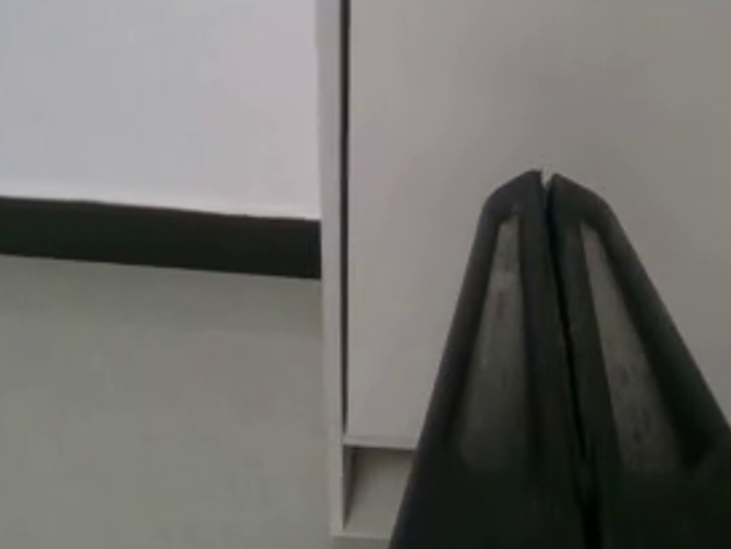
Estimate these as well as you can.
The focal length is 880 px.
The point at column 218, row 440 appears at a camera distance of 761 millimetres.
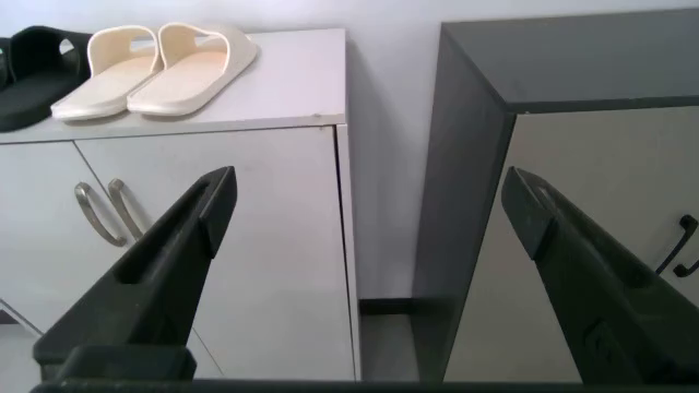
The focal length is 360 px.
The point at column 355, row 369 appears at a camera distance of 886 millimetres.
